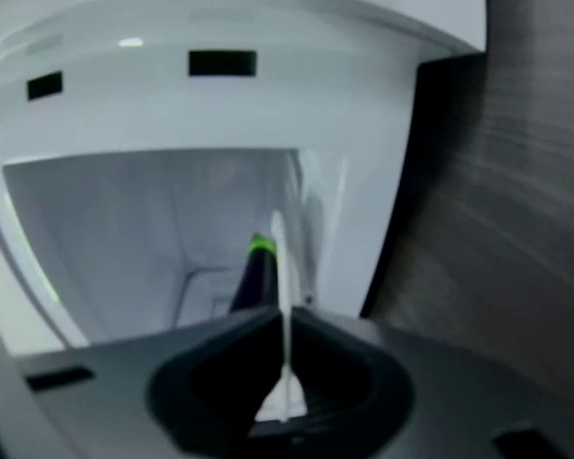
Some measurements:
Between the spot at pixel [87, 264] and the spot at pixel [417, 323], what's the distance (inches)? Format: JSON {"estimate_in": 9.3}
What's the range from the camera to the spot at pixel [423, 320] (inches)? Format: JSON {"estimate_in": 4.1}
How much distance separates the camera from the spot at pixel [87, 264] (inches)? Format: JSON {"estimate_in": 5.4}
